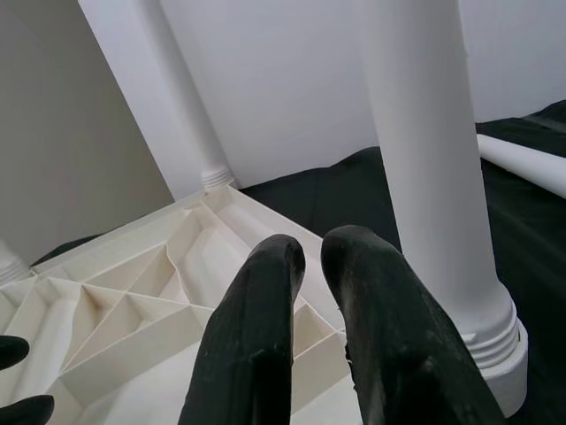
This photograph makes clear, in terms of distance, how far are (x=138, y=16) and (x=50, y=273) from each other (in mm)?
366

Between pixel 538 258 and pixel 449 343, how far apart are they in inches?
9.90

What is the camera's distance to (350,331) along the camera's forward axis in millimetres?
75

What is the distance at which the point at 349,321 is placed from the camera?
0.08 meters

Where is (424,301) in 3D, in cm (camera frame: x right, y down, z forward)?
(2.5, 1.7, 6.4)

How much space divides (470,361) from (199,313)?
0.23 metres

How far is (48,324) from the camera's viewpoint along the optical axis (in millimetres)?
373

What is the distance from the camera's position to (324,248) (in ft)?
0.32

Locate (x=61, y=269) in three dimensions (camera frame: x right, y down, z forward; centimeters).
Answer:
(-27.6, 7.5, 44.3)

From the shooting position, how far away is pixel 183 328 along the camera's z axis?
0.872ft

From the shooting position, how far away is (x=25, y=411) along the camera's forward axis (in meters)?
0.20

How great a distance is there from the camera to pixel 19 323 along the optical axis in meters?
0.35

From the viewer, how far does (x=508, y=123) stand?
52.9 centimetres

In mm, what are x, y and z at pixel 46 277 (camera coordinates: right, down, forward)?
(-288, 83, 433)

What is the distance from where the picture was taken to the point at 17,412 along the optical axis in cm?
19.5
